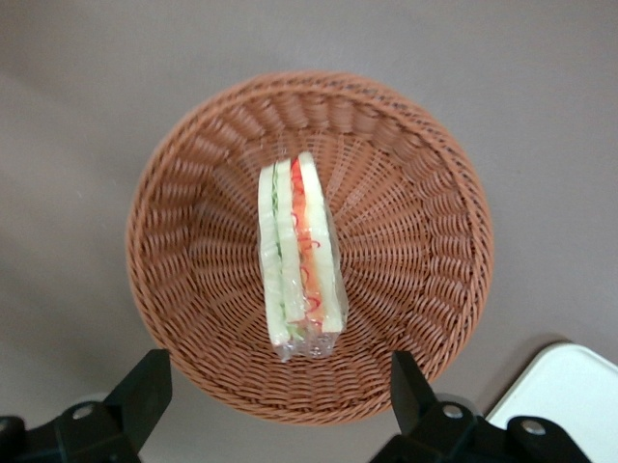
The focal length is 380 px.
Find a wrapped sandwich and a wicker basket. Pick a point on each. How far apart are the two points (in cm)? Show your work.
Wrapped sandwich: at (297, 255), depth ≈ 24.8 cm
Wicker basket: at (184, 290), depth ≈ 34.1 cm
Difference across the image ≈ 11.3 cm
Depth difference = 34.1 - 24.8 = 9.3 cm
Total distance = √(difference across the image² + depth difference²) = √(11.3² + 9.3²) = 14.6 cm
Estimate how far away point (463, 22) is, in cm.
31.2
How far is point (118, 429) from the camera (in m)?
0.100
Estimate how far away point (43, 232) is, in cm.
35.7
